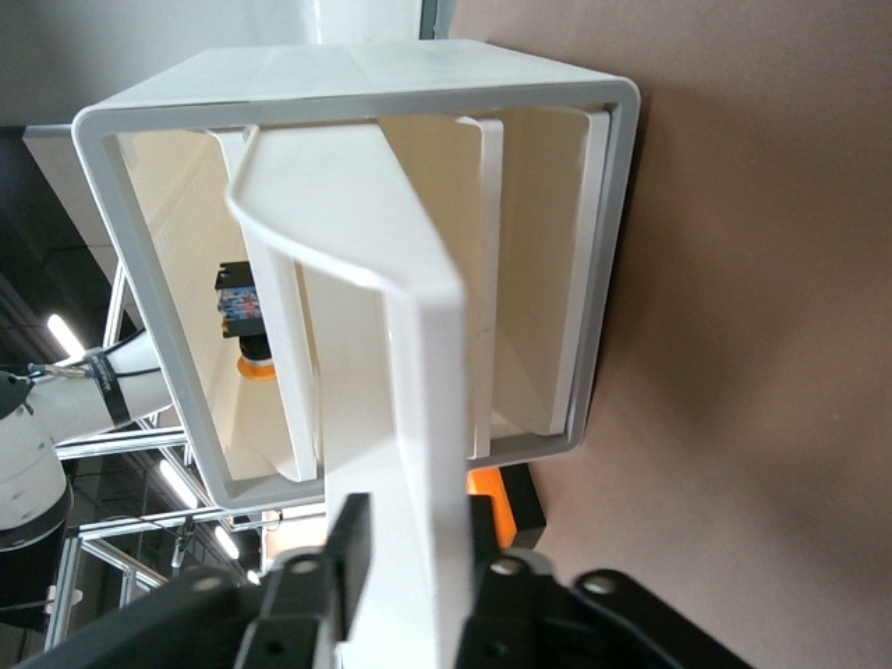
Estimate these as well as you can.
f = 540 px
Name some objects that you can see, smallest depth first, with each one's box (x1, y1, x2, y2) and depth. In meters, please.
orange and black object: [215, 262, 276, 380]; 0.334 m
orange and black object: [467, 464, 546, 548]; 0.538 m

